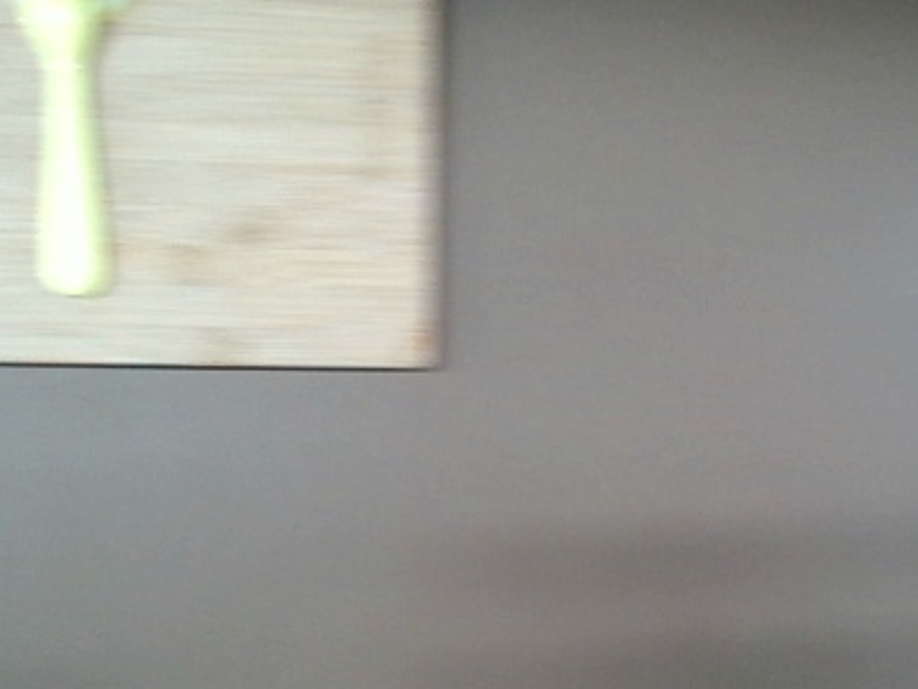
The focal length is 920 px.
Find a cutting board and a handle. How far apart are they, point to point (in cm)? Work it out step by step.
Cutting board: at (267, 74), depth ≈ 43.0 cm
Handle: at (74, 263), depth ≈ 42.3 cm
Difference in the image plane ≈ 12.6 cm
Depth difference = 43.0 - 42.3 = 0.7 cm
Straight-line distance = sqrt(difference in the image plane^2 + depth difference^2) = sqrt(12.6^2 + 0.7^2) = 12.6 cm
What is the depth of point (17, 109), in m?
0.416
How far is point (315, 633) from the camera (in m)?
0.459
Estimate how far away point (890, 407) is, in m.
0.491
